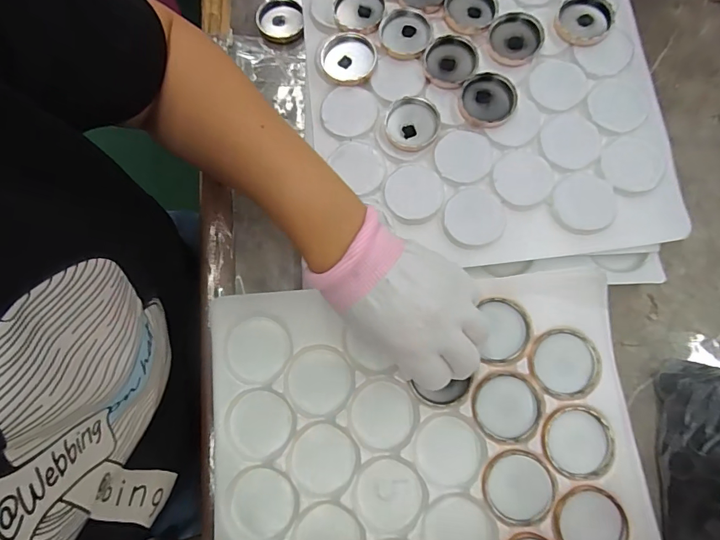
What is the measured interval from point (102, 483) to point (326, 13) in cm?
41.6

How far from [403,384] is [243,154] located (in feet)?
0.669

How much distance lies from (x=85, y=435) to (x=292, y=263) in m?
0.201

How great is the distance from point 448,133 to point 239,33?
245 millimetres

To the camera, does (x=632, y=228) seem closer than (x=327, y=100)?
Yes

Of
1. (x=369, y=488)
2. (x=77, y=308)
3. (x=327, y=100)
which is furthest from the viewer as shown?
(x=327, y=100)

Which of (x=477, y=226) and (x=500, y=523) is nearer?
(x=500, y=523)

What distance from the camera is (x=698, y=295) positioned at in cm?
37.1

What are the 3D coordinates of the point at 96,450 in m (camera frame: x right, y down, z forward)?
(-0.149, 0.103, 0.247)

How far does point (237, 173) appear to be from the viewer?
11.70 inches

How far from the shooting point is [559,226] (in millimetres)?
363

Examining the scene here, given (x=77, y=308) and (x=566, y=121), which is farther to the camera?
(x=566, y=121)

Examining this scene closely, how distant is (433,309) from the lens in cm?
27.0

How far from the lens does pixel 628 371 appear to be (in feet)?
1.189

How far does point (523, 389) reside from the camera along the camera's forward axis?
1.069ft

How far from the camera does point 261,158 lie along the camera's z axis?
0.937 feet

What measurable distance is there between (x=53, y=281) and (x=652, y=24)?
1.787ft

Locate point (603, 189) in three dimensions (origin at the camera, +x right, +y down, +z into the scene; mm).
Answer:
(205, -68, 365)

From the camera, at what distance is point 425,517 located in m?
0.314

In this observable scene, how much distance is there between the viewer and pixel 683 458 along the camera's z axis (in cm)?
31.6

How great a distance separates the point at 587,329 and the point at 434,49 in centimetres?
27.6

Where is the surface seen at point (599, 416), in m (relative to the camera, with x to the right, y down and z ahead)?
(0.177, 0.108, 0.319)

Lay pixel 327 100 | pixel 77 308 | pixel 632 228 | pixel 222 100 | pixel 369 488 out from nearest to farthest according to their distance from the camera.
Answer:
pixel 77 308 → pixel 222 100 → pixel 369 488 → pixel 632 228 → pixel 327 100
